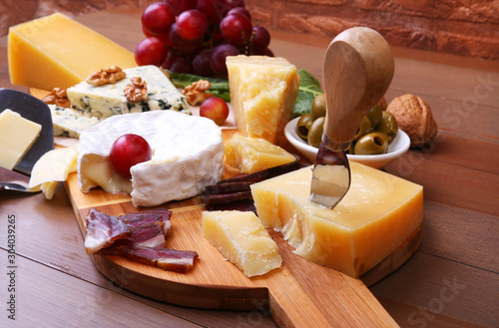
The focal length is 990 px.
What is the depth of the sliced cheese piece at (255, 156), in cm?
63.7
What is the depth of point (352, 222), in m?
0.56
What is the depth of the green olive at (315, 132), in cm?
64.3
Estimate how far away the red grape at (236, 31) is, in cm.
77.3
